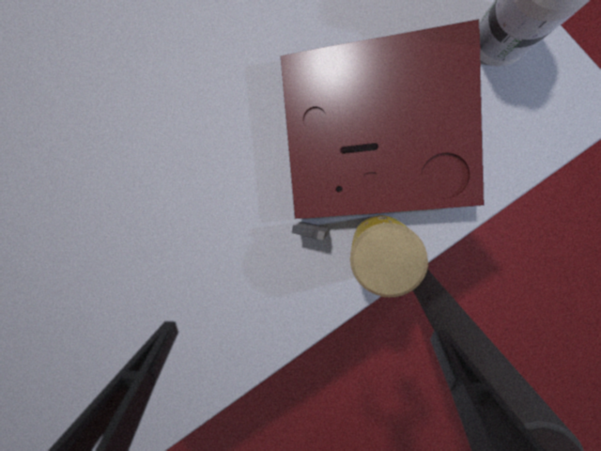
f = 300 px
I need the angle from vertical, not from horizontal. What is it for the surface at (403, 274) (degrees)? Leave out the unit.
90

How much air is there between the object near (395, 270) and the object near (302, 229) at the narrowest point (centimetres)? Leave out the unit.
3

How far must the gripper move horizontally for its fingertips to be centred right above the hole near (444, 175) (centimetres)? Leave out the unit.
13

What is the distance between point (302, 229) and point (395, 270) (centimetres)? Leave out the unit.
12

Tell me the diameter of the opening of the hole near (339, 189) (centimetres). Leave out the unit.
1

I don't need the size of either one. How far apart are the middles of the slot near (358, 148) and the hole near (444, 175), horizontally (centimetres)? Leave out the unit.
10

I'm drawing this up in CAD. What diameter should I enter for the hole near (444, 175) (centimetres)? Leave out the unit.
5

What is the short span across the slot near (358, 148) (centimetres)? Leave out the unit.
1

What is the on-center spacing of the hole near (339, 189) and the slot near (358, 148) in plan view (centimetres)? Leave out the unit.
5

